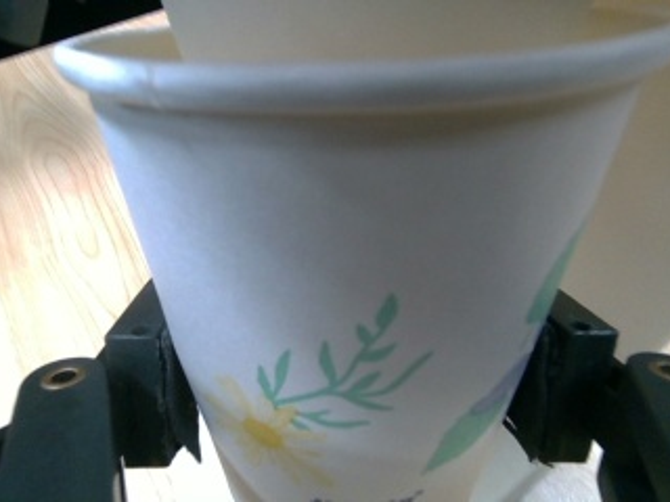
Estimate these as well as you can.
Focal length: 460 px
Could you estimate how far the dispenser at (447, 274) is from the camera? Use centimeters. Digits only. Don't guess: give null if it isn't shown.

null

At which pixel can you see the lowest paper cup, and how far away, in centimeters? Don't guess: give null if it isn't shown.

(361, 275), 4.5 centimetres

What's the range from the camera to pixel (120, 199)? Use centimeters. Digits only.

23.2

